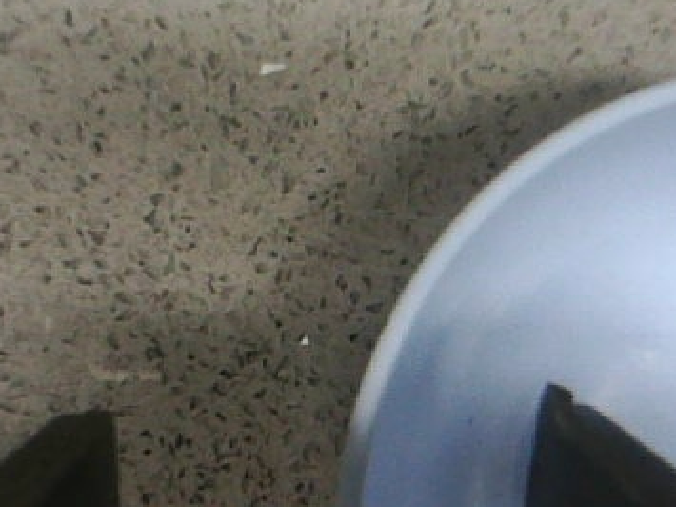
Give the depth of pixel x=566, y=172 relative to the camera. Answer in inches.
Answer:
5.3 in
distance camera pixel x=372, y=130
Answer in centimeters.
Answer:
18.2 cm
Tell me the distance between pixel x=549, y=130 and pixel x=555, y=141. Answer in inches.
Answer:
2.4 in
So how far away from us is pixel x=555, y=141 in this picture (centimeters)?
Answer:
12.7 cm
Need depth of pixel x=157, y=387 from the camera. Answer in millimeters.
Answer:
171 mm
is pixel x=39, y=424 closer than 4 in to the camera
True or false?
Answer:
false
